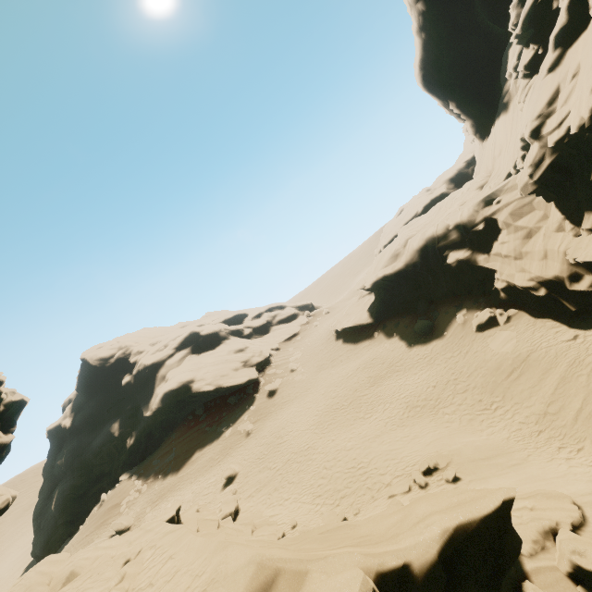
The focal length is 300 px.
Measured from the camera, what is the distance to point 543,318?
1686 cm

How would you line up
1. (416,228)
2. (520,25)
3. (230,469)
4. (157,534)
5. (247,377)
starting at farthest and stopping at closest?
(247,377)
(416,228)
(230,469)
(520,25)
(157,534)

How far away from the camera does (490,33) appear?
947 inches

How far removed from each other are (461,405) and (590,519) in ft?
27.0

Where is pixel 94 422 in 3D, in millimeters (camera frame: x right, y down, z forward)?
(-31329, 19662, 46094)

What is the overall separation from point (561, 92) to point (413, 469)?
17.2 meters

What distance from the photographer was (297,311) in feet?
188

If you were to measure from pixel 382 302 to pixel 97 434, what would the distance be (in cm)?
4458

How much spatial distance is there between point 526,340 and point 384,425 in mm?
9447

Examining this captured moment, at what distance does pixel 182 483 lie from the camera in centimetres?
2888

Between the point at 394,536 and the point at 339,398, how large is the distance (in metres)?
18.6

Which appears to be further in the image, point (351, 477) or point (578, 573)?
point (351, 477)

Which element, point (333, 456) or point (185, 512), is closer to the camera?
point (185, 512)

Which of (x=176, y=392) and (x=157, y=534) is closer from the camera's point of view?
(x=157, y=534)

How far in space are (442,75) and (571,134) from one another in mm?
21631

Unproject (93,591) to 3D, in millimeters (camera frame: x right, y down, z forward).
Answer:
(-5740, 8393, 8406)

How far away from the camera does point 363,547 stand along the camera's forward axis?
6.43 meters

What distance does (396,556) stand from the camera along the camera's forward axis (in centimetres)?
568

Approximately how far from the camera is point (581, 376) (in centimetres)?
1279

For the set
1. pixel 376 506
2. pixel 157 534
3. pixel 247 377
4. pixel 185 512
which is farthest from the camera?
pixel 247 377

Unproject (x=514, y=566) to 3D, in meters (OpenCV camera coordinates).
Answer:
(5.57, 6.89, 7.54)

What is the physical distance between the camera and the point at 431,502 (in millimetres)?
6656

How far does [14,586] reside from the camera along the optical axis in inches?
444
